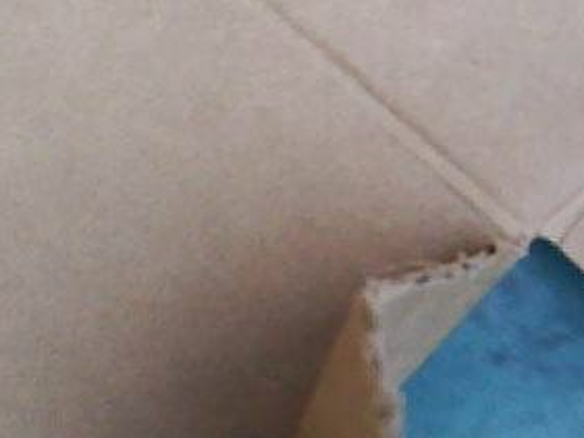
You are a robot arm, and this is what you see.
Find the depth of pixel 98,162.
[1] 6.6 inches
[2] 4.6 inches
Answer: 1
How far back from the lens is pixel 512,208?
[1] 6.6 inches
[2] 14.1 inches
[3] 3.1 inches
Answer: 1
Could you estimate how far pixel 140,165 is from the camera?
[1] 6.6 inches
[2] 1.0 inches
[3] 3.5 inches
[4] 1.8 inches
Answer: 1
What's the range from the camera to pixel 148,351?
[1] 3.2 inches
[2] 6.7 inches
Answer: 2
